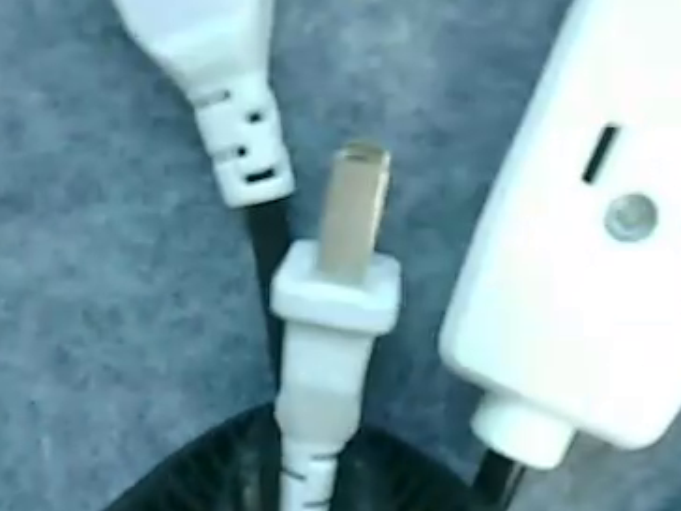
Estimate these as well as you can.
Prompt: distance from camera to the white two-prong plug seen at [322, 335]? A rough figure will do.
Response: 11 cm.

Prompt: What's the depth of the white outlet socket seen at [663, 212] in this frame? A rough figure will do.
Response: 10 cm.

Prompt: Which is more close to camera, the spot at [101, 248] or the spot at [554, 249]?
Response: The spot at [554, 249].

